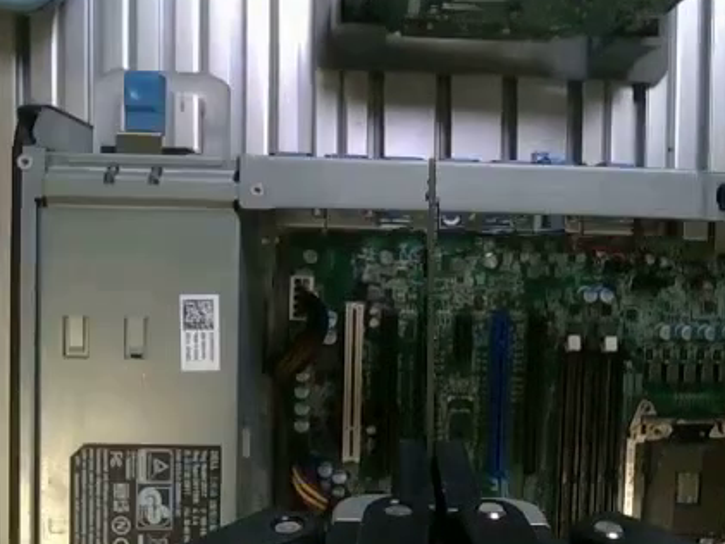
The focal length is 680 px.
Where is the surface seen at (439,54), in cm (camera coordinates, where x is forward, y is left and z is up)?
(38.2, -4.4, 12.3)

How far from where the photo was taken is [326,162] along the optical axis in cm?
22.2

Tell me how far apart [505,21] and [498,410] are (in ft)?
0.69

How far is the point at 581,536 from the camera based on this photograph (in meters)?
0.10

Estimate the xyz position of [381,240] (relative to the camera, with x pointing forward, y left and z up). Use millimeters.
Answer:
(375, -11, 18)

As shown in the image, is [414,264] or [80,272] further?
[414,264]

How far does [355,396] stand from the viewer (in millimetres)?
365

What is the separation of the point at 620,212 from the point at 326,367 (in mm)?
194

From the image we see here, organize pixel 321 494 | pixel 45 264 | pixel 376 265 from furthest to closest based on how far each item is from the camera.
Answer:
pixel 376 265
pixel 321 494
pixel 45 264

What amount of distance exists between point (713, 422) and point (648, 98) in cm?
19.3

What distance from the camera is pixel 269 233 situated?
1.028 feet

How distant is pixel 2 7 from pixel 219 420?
0.865ft

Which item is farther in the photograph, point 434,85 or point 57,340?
point 434,85

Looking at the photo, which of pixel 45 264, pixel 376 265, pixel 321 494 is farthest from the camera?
pixel 376 265

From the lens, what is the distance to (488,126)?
39.6cm

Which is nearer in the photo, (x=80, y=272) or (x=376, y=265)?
(x=80, y=272)

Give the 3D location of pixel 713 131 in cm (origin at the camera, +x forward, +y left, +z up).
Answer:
(40.3, -21.2, 8.5)

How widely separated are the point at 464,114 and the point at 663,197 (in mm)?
184

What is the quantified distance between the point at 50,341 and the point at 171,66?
213 mm

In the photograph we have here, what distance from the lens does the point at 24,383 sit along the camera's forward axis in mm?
222

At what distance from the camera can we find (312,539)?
0.336ft

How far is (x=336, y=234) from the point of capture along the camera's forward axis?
0.37 m

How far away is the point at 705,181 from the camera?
0.23 metres
